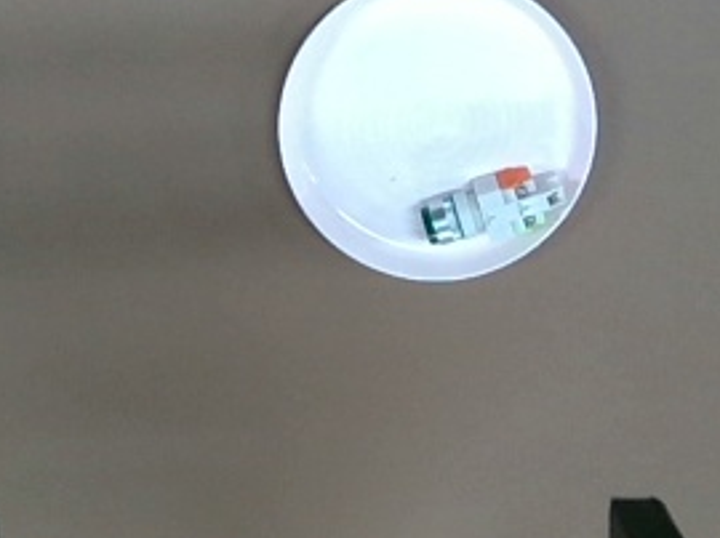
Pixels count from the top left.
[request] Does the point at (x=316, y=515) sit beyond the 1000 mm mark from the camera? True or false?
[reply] False.
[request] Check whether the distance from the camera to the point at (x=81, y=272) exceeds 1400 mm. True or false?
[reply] False.
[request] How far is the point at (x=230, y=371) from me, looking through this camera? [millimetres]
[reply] Around 671 mm.
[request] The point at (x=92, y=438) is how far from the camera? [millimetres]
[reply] Around 689 mm.
